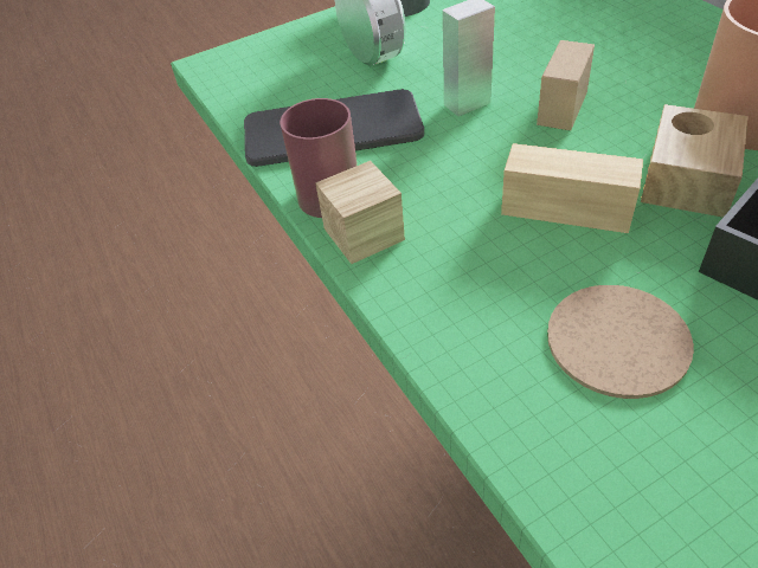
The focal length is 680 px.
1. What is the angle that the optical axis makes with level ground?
47 degrees
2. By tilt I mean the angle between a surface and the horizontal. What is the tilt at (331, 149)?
90 degrees
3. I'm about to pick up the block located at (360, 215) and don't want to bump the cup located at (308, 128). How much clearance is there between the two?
0.7 centimeters
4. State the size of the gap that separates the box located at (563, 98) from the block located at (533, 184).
8.4 centimeters
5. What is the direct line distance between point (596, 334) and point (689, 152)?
16.4 centimeters
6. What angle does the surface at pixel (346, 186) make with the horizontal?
0 degrees
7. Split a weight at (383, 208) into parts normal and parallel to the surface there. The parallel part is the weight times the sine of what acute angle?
89 degrees
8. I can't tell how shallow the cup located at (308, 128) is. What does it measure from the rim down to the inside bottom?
6.9 centimeters
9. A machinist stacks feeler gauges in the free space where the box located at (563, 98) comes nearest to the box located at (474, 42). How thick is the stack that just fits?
4.8 centimeters
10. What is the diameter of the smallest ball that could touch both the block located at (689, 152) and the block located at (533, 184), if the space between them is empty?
0.7 centimeters
